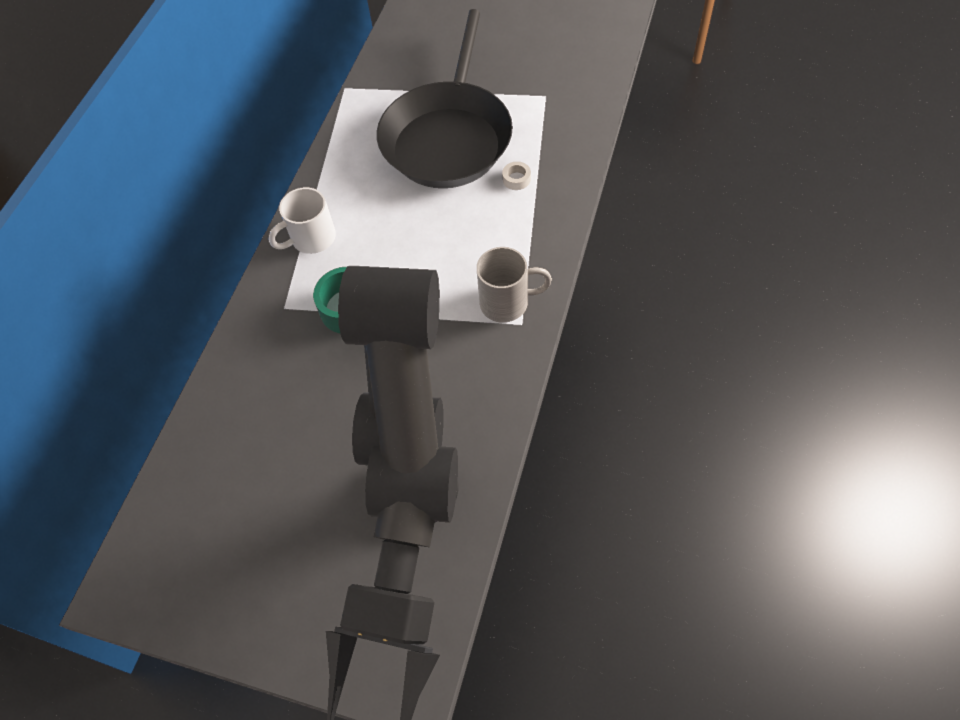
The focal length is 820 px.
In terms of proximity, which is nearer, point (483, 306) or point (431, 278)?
point (431, 278)

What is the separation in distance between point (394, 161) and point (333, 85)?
0.91 metres

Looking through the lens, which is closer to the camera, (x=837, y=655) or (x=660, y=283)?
(x=837, y=655)

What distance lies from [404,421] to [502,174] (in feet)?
2.16

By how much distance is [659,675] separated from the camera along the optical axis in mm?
1815

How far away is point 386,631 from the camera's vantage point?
2.896 ft

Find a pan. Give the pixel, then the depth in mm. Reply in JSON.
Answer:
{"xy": [446, 127], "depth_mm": 1491}

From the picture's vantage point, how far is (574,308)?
2308 millimetres

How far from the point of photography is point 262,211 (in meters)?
1.99

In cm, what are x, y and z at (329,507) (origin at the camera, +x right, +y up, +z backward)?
(-21.1, -20.7, -114.5)

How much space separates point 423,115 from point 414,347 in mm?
767

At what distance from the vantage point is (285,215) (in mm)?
1341

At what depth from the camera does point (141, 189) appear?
4.999 ft

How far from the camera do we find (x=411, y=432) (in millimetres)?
903

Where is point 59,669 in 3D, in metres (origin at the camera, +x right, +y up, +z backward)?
(-0.972, -0.715, -1.890)

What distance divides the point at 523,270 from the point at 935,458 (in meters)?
1.38

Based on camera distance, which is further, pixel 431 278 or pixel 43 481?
pixel 43 481

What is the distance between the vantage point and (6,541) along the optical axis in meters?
1.38
